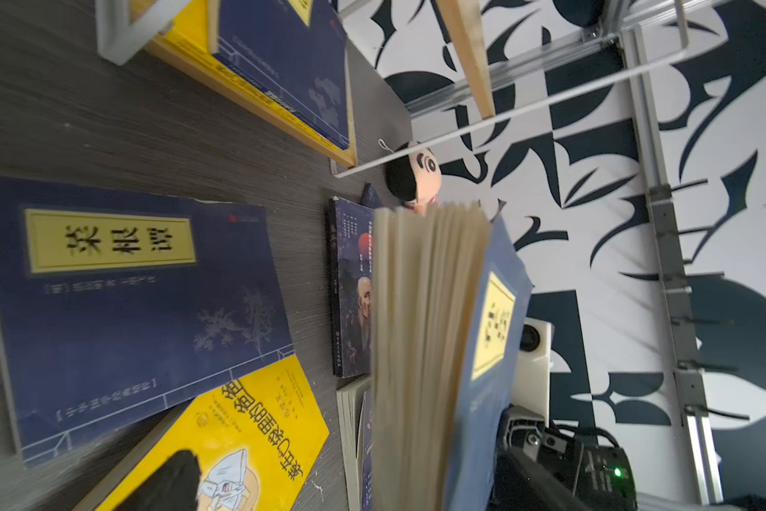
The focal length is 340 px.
### For alignment with the pages at [424, 380], is a left correction of the hand required? Write 1 for yes and 0 for no.
0

### Teleop check: in the wrist view, should I jog up or down to line up with the pages at [424, 380], and how far in cm? Use signs: + is down.
-2.6

